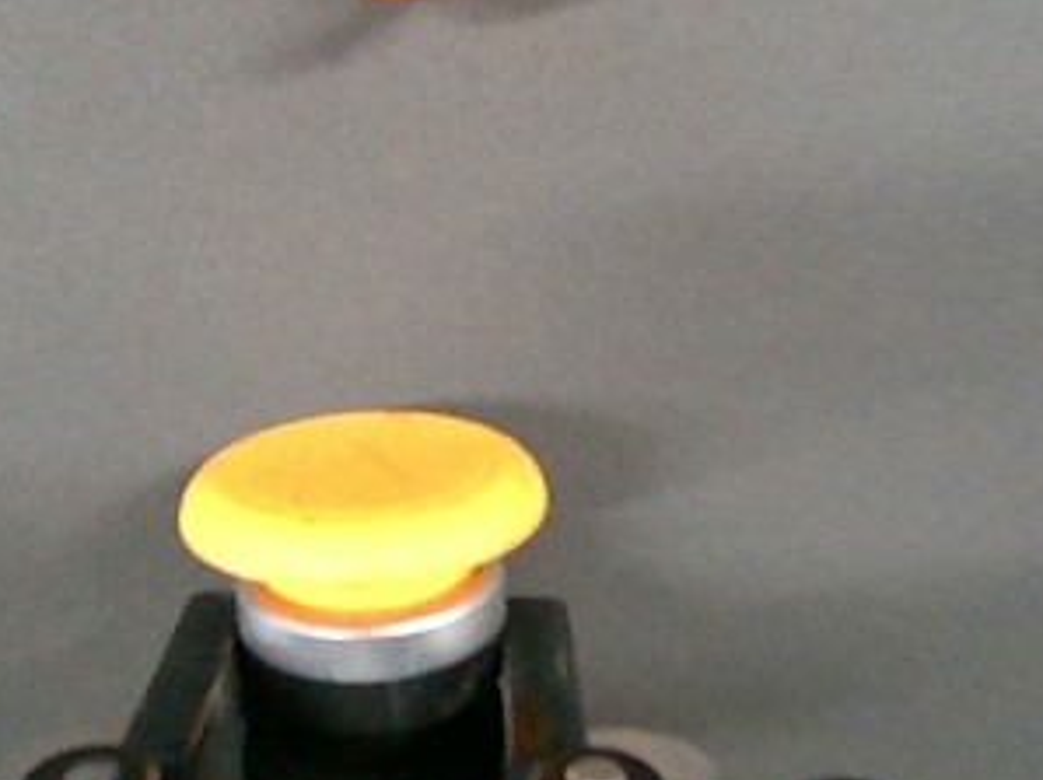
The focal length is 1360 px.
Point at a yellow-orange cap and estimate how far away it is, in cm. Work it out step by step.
Location: (351, 512)
Endpoints: (180, 515), (544, 515)
Size in the image = 544 - 180 = 364 px
True size ≈ 3.8 cm
Depth = focal length × true size / size in the image = 1360 × 3.8 / 364 = 14.2 cm
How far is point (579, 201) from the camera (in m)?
0.17
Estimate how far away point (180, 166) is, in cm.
17.0
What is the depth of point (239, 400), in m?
0.17
